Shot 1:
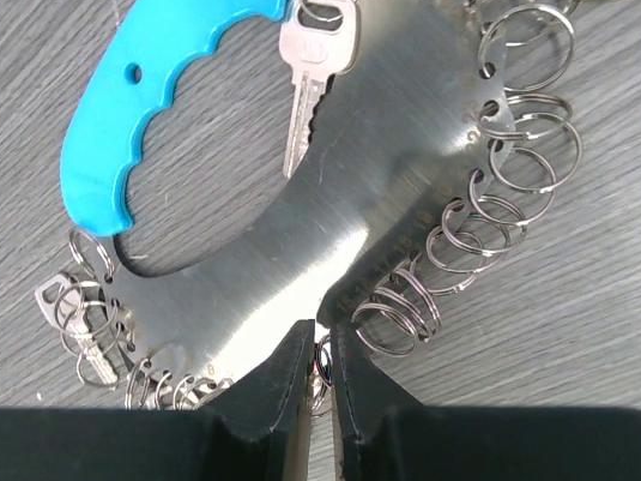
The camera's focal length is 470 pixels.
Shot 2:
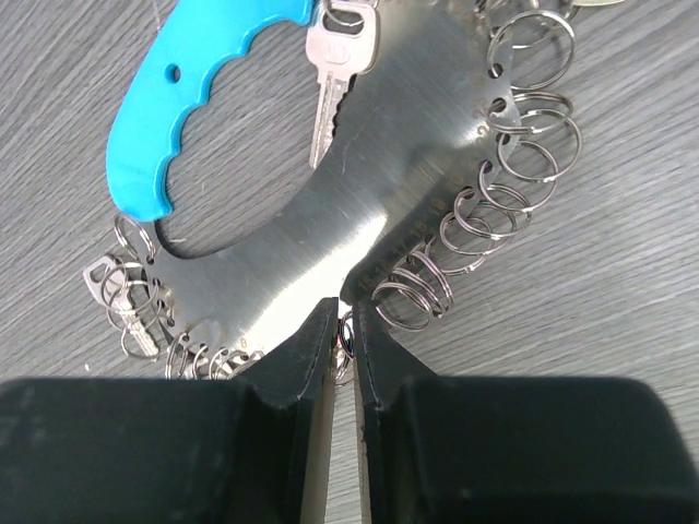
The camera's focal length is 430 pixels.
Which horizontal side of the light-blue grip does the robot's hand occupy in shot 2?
right
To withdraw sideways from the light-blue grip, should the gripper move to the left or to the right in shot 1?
right
